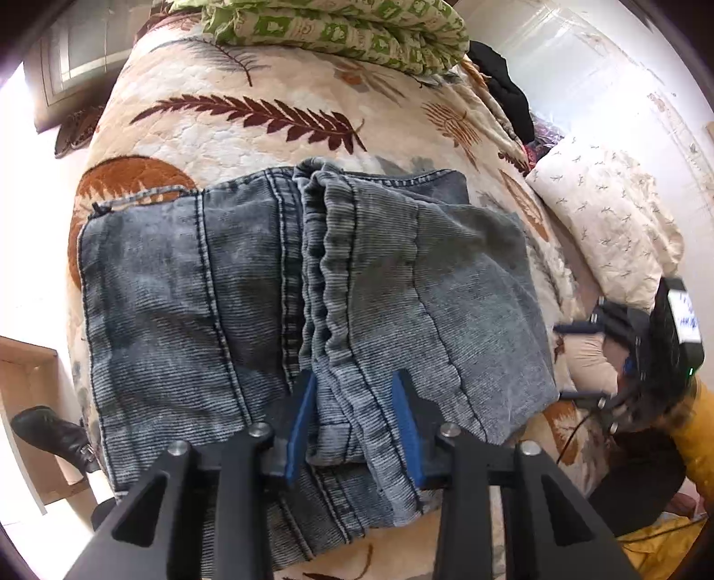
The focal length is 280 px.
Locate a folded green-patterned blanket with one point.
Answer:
(339,31)

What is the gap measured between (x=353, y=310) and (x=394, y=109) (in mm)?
312

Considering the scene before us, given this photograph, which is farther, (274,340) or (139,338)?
(274,340)

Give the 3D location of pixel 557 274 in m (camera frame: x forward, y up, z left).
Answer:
(0.386, 0.056, -0.362)

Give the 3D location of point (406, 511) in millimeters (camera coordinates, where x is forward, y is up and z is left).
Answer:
(93, -89, -23)

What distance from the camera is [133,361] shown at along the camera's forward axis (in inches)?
3.05

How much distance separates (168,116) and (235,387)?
23.1 cm

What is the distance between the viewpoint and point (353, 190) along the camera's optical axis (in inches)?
4.55

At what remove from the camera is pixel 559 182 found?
1.252 feet

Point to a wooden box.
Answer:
(27, 401)

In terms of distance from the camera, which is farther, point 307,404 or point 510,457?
point 307,404

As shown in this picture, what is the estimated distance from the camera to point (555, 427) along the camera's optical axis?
26.1cm

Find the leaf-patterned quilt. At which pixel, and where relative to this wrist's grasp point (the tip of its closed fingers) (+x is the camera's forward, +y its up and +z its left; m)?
[249, 147], offset (0.046, 0.158, 0.080)

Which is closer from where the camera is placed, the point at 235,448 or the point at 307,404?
the point at 235,448

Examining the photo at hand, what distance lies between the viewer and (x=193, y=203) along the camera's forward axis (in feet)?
0.358

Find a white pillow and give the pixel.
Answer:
[611, 222]

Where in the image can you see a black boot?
(53, 437)

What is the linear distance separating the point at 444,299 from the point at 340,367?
0.076 meters

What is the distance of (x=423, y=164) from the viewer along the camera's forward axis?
0.270 meters

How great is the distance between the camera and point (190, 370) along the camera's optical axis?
90 mm

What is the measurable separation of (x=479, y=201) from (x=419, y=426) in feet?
1.038

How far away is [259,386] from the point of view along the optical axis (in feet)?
0.346

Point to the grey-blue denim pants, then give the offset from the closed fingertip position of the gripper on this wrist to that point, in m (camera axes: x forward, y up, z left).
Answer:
(249, 295), offset (-0.023, 0.039, 0.042)
